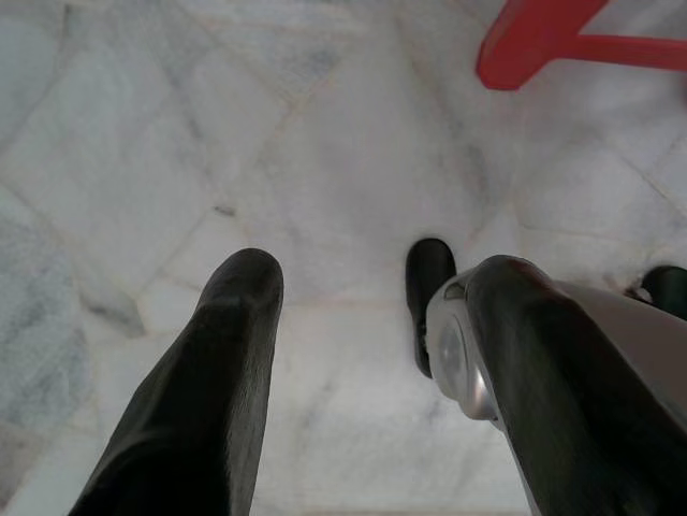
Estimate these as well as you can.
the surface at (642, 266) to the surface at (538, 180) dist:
188mm
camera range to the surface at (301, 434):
669mm
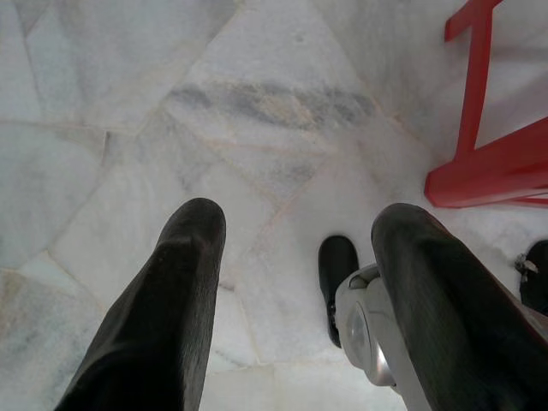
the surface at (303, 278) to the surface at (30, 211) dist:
580mm
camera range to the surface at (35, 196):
723mm
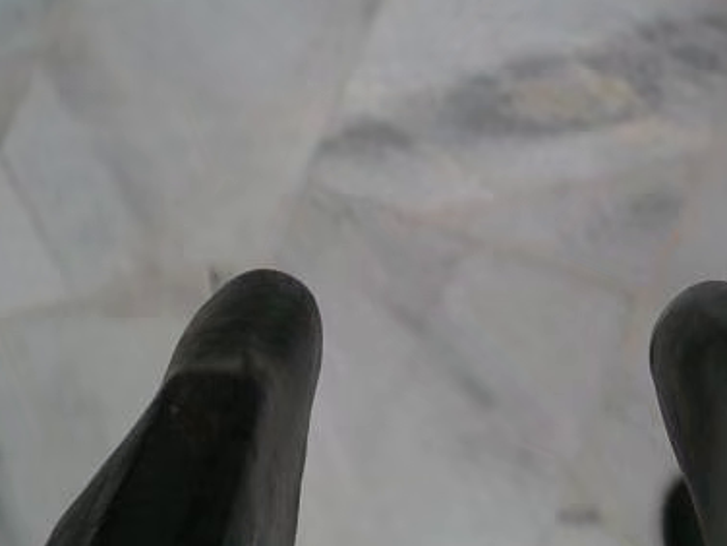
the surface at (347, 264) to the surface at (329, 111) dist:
146mm
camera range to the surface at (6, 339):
823mm
